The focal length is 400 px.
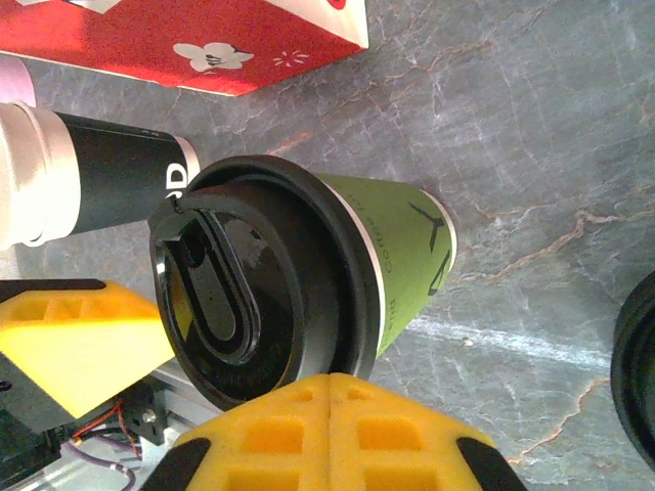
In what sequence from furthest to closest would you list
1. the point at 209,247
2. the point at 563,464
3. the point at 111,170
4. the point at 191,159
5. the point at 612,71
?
the point at 191,159 → the point at 111,170 → the point at 563,464 → the point at 612,71 → the point at 209,247

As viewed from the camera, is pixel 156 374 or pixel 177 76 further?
pixel 156 374

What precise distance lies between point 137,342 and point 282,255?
0.278 ft

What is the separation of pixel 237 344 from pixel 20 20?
0.15 meters

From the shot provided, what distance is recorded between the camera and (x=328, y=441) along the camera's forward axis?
0.06m

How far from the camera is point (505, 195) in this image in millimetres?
186

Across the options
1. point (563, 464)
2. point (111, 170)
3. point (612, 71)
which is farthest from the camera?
point (111, 170)

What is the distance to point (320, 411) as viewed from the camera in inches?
2.83

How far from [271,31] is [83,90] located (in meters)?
0.32

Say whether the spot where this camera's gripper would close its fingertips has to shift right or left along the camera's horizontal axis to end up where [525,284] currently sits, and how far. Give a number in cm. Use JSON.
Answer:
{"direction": "right", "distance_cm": 9.0}

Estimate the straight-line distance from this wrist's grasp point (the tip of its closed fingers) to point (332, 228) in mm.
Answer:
42

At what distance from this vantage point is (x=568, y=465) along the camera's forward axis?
7.36 inches

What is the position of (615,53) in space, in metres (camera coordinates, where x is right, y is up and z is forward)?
(0.111, 0.074, 0.155)

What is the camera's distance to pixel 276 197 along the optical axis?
113 millimetres

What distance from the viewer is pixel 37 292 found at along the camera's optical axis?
14.6cm

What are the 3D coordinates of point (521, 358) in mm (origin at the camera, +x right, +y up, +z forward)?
(92, -56, 193)

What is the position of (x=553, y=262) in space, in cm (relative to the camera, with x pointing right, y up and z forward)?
(9.9, -0.9, 17.8)

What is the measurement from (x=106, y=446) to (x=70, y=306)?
434 mm

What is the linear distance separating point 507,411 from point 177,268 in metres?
0.17

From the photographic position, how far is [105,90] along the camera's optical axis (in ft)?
1.24

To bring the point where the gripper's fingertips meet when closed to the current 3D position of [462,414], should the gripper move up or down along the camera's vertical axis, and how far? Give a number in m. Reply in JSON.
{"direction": "down", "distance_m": 0.058}

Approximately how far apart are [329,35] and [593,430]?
22.0 centimetres

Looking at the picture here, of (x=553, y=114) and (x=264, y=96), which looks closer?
(x=553, y=114)

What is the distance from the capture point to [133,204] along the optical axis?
0.27 metres

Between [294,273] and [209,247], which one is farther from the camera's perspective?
[209,247]

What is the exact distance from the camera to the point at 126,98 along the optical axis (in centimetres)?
36.0

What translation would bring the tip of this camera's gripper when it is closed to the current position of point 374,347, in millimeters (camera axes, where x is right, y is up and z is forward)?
(11, 6, 18)
